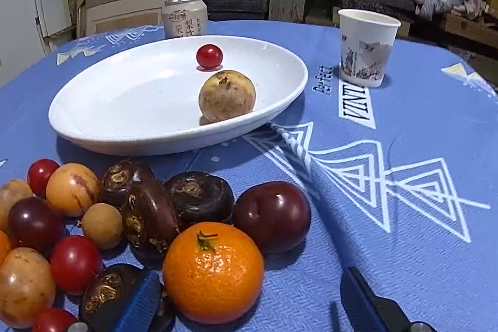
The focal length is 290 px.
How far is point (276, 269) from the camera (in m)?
0.149
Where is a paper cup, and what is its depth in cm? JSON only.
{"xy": [368, 34], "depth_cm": 25.6}
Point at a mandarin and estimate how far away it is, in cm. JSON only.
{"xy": [214, 268], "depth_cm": 11.2}
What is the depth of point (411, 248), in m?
0.150
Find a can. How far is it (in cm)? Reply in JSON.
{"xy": [185, 15], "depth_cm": 32.9}
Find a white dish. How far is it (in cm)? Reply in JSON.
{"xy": [132, 104], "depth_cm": 26.9}
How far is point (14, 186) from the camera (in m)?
0.150
